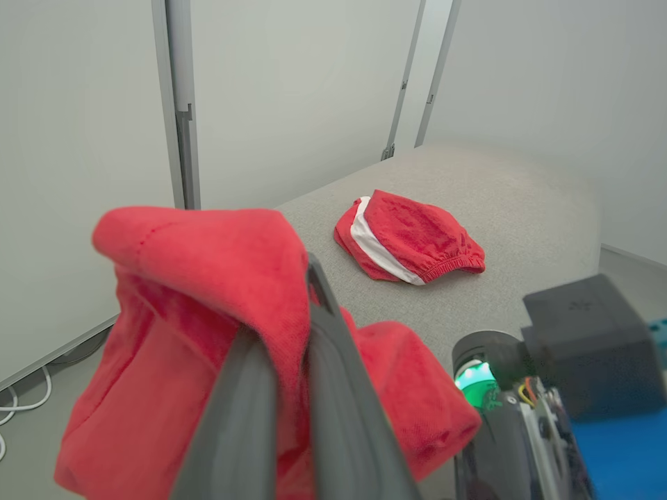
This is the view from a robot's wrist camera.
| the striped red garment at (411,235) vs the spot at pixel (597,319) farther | the striped red garment at (411,235) |
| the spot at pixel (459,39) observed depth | 131.4cm |
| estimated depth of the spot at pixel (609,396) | 10.3cm |
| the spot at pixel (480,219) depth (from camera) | 66.6cm |
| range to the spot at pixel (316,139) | 111.1cm |
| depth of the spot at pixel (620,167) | 124.7cm |
